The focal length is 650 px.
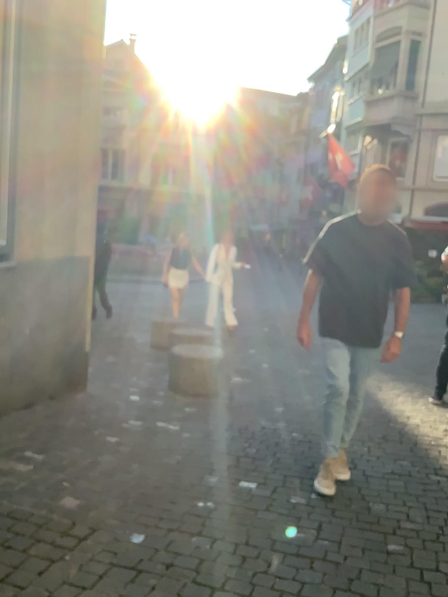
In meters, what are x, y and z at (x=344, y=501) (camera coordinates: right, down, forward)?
(0.65, 1.09, 3.47)

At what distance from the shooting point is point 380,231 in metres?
3.74

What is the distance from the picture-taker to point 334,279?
3.73 m

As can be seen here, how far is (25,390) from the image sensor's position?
4651mm

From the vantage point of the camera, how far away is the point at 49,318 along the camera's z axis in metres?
4.95

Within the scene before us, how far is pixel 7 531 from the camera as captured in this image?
2770mm

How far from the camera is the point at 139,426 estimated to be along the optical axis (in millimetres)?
4450

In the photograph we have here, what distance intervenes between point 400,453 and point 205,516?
1779mm

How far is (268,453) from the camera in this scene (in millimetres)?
4205

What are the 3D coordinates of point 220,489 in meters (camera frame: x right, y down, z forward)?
(-0.02, 1.03, 3.51)

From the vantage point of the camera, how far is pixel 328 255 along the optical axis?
3.72 meters

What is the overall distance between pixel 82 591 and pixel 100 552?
0.30 metres

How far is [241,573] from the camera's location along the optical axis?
8.62ft

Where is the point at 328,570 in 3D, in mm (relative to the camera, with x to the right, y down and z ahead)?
(439, 1139, 2707)

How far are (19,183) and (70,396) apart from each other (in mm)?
1624
